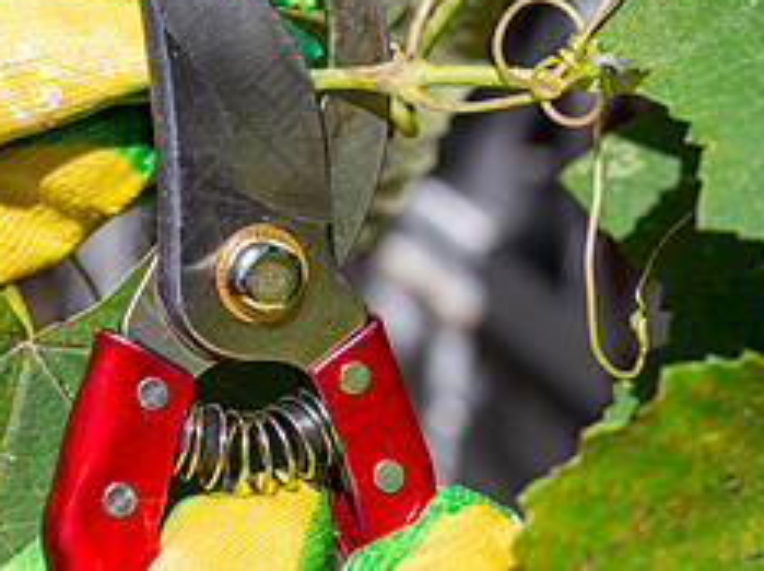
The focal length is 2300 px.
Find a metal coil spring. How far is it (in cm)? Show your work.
Position in the image: (257, 447)
Edge pixels: (175, 454), (336, 438)
Span in the image = √((336 - 175)² + (454 - 438)²) = 162 px
Actual span ≈ 3.0 cm
Depth = focal length · actual span / span in the image = 2300 · 3.0 / 162 = 42.6 cm
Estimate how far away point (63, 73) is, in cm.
42.7
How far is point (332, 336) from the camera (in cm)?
42.6
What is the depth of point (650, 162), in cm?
49.5
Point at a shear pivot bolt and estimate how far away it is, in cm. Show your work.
Position in the image: (260, 274)
Edge pixels: (244, 319), (277, 231)
Span in the image = √((277 - 244)² + (319 - 231)²) = 94 px
Actual span ≈ 1.7 cm
Depth = focal length · actual span / span in the image = 2300 · 1.7 / 94 = 41.6 cm
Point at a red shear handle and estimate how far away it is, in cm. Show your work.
Position in the image: (375, 431)
Edge pixels: (352, 336), (398, 526)
Span in the image = √((398 - 352)² + (526 - 336)²) = 195 px
Actual span ≈ 3.6 cm
Depth = focal length · actual span / span in the image = 2300 · 3.6 / 195 = 42.5 cm
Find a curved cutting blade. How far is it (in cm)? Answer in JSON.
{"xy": [231, 139], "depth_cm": 41.6}
